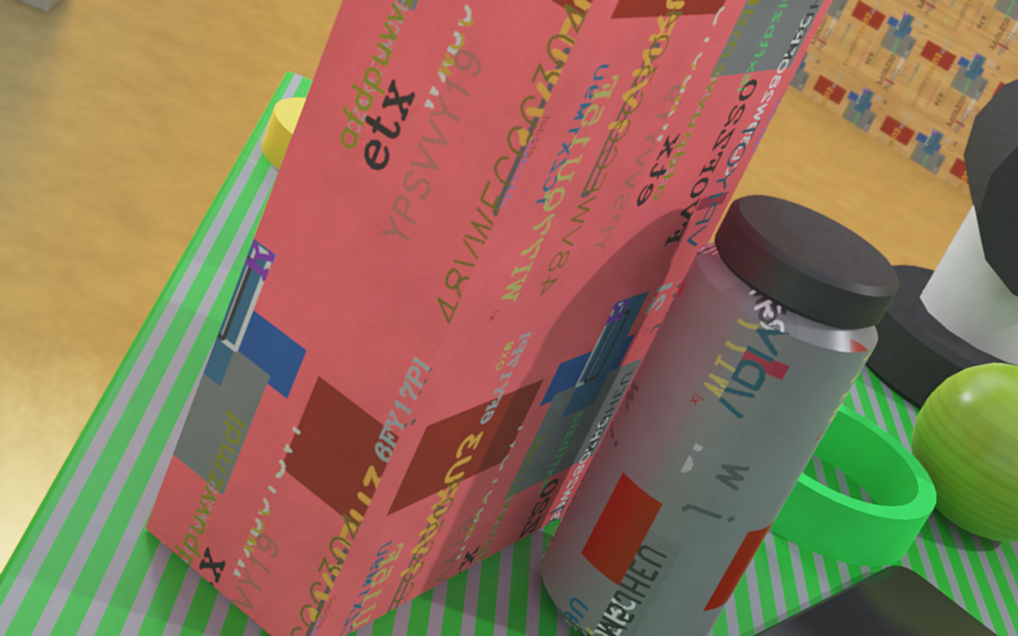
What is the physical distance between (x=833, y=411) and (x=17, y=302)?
1.45 m

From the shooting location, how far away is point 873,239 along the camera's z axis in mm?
3224

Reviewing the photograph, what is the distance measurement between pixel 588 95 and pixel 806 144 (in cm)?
330.6

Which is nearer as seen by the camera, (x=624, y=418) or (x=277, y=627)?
(x=277, y=627)

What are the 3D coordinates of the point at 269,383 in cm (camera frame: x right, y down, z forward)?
(-6.6, 1.8, 45.2)

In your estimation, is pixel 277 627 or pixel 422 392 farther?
pixel 277 627

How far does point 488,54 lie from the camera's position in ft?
1.30

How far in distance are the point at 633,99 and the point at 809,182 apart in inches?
119.01

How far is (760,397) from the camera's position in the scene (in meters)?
0.48

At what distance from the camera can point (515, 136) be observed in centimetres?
39.6

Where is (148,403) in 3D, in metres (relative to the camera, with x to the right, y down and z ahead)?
(-0.120, 0.028, 0.546)

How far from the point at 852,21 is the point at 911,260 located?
3.056 feet

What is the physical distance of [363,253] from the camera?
427mm

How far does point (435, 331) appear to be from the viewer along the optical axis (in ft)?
1.37

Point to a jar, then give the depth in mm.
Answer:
(718,421), 485 mm

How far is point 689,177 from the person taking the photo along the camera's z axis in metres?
0.50

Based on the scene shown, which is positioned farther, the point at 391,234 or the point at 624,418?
the point at 624,418

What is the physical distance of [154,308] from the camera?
0.60 meters
